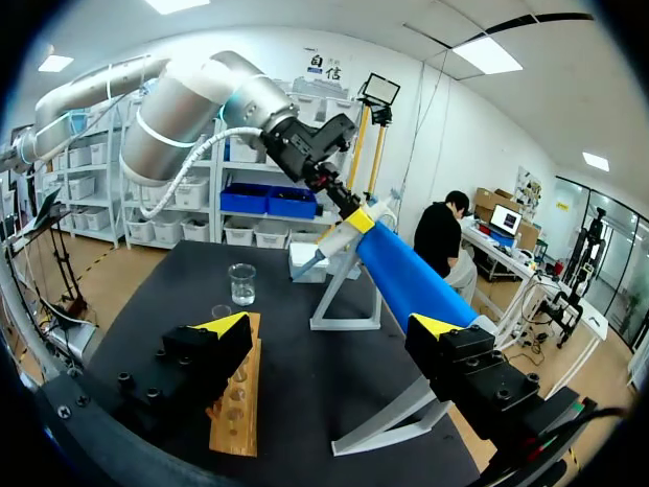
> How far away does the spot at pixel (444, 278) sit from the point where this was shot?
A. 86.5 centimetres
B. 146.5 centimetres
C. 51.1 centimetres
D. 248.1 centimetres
B.
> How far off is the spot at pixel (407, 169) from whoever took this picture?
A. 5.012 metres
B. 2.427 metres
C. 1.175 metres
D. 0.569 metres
B.
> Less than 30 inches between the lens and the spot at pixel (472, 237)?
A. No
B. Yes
A.
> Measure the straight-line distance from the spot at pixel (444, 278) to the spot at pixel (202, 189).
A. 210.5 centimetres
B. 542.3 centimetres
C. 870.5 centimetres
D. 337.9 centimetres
A.
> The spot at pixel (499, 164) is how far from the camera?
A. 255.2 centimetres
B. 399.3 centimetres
A.
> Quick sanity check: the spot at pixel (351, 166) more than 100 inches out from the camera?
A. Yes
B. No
B.
